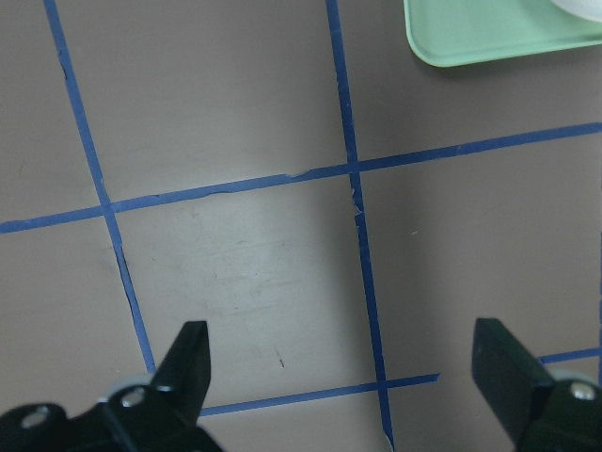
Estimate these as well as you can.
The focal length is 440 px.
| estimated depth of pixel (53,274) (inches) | 17.3 |
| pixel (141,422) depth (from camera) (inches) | 3.5 |
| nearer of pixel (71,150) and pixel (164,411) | pixel (164,411) |
